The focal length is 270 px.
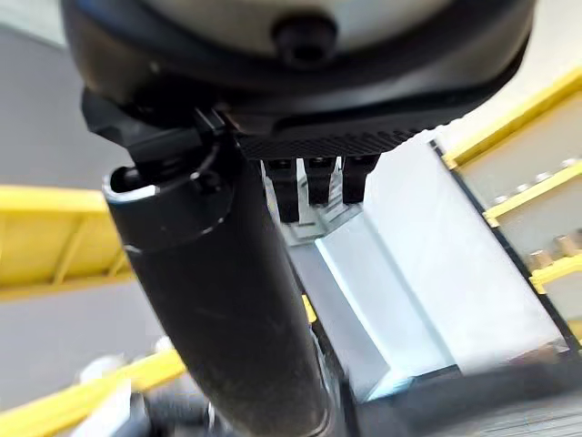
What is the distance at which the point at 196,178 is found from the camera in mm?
55

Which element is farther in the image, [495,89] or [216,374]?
[216,374]

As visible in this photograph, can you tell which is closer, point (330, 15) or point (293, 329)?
point (330, 15)

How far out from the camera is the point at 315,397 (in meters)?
0.095

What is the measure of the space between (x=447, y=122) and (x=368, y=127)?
0.058 feet

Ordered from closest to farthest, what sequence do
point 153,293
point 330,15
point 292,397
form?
point 330,15, point 153,293, point 292,397

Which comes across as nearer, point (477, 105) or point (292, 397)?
point (477, 105)

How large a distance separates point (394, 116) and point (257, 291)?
0.050m

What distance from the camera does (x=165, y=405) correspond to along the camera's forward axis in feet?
0.723

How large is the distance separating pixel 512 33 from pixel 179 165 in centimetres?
6.4

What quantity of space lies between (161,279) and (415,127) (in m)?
0.067

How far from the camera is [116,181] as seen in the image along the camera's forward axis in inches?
2.42

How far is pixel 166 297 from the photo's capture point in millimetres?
63

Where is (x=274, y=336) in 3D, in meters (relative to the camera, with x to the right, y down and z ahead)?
(-0.004, 0.030, 0.075)

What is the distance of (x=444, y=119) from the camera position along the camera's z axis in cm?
5.9

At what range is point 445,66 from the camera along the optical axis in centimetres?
4.8

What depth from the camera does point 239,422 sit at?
90mm

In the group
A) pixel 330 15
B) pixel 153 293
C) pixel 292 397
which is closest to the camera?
pixel 330 15

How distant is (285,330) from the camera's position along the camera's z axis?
0.251ft

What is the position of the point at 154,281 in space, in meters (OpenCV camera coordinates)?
(-0.030, 0.012, 0.062)

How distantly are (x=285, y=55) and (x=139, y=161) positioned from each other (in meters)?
0.036

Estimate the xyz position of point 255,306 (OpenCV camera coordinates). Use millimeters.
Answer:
(-8, 20, 69)

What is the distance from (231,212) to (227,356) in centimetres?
4.1
